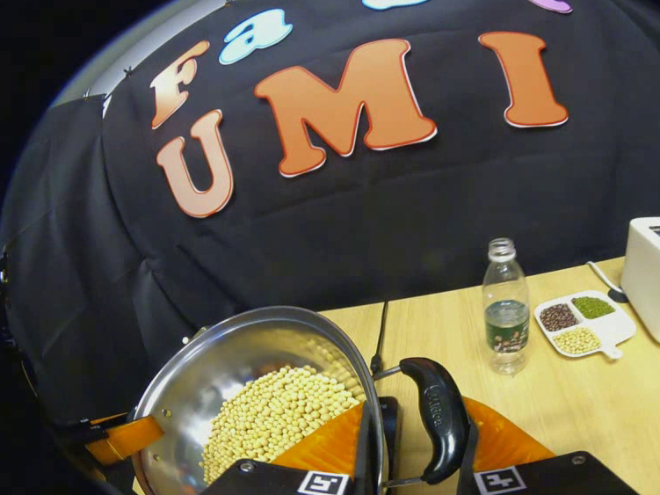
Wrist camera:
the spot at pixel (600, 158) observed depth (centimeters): 38.0
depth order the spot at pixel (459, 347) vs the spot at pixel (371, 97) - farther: spot at pixel (371, 97)
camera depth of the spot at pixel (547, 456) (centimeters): 4.8
